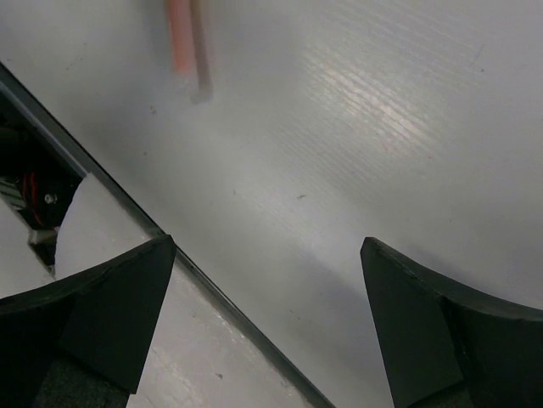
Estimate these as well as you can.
### the depth at the spot at pixel <30, 321>, in cm?
Approximately 6.5 centimeters

### Camera-to-spot at pixel <21, 31> range, in cm?
Approximately 38.0 centimeters

### Okay, the spot at pixel <41, 125> versus the spot at pixel <377, 347>: which one's closer to the camera?
The spot at pixel <377, 347>

### What depth does the camera see the spot at pixel <472, 356> at, in cm?
Approximately 6.4 centimeters

### Looking at this photo, what's the depth of the spot at pixel <62, 319>, in cm?
Approximately 7.5 centimeters

### Determine whether the spot at pixel <149, 77> is positioned at a distance of less than 20 centimeters from the camera.
No

